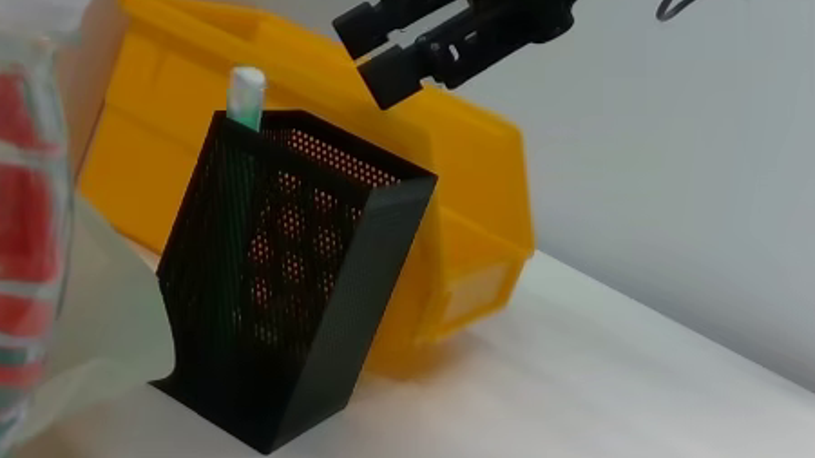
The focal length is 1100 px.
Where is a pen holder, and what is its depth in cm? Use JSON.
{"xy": [297, 219], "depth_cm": 40.3}
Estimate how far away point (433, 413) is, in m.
0.501
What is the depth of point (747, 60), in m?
0.851
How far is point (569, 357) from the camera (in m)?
0.651
